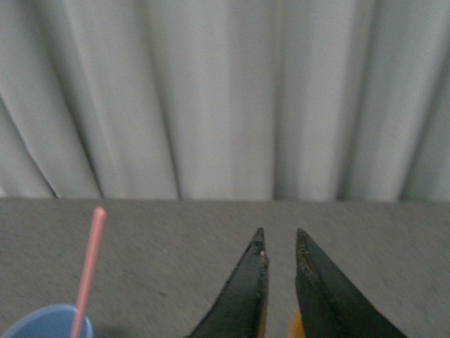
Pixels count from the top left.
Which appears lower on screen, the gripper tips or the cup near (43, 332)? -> the cup near (43, 332)
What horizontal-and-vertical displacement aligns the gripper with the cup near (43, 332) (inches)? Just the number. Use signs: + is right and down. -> [-7.6, 8.0]
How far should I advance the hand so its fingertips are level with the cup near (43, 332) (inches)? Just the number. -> 3.7
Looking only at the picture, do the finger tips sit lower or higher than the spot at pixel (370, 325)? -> higher
